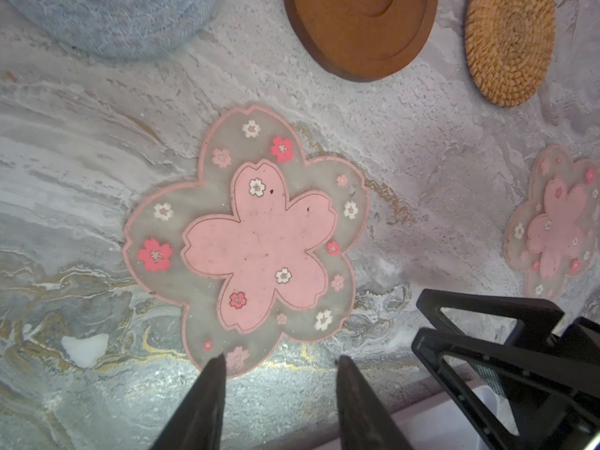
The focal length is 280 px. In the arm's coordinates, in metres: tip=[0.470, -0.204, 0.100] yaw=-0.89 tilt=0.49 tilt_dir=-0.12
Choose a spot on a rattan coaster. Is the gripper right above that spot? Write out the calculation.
Rattan coaster: pixel (509, 13)
Going straight down, the gripper lands at: (227, 281)
Gap right in the image ≈ 0.223 m
Gap up in the image ≈ 0.177 m
Image right, in the arm's axes = (cos(yaw), sin(yaw)) = (cos(-0.89), sin(-0.89)) = (0.629, -0.777)
Image up, in the arm's axes = (-sin(yaw), cos(yaw)) = (0.777, 0.629)
Move = gap right × image right + gap up × image up = 0.223 × (0.629, -0.777) + 0.177 × (0.777, 0.629) = (0.278, -0.062) m
Target = tip + move = (0.470, -0.204) + (0.278, -0.062) = (0.748, -0.266) m
Length of the move = √(0.278² + (-0.062)²) = 0.285 m
Lined up (within 0.02 m)? 0.285 ≥ 0.02, so no
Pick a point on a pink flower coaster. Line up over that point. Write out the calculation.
Pink flower coaster: pixel (238, 244)
Going straight down, the gripper lands at: (227, 281)
Gap right in the image ≈ 0.008 m
Gap up in the image ≈ 0.021 m
Image right, in the arm's axes = (cos(yaw), sin(yaw)) = (cos(-0.89), sin(-0.89)) = (0.629, -0.777)
Image up, in the arm's axes = (-sin(yaw), cos(yaw)) = (0.777, 0.629)
Move = gap right × image right + gap up × image up = 0.008 × (0.629, -0.777) + 0.021 × (0.777, 0.629) = (0.021, 0.007) m
Target = tip + move = (0.470, -0.204) + (0.021, 0.007) = (0.491, -0.197) m
Length of the move = √(0.021² + 0.007²) = 0.022 m
Lined up already (within 0.02 m)? 0.022 ≥ 0.02, so no
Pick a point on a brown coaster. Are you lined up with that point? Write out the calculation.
Brown coaster: pixel (361, 8)
Going straight down, the gripper lands at: (227, 281)
Gap right in the image ≈ 0.085 m
Gap up in the image ≈ 0.155 m
Image right, in the arm's axes = (cos(yaw), sin(yaw)) = (cos(-0.89), sin(-0.89)) = (0.629, -0.777)
Image up, in the arm's axes = (-sin(yaw), cos(yaw)) = (0.777, 0.629)
Move = gap right × image right + gap up × image up = 0.085 × (0.629, -0.777) + 0.155 × (0.777, 0.629) = (0.174, 0.031) m
Target = tip + move = (0.470, -0.204) + (0.174, 0.031) = (0.644, -0.173) m
Length of the move = √(0.174² + 0.031²) = 0.177 m
Lined up (within 0.02 m)? 0.177 ≥ 0.02, so no
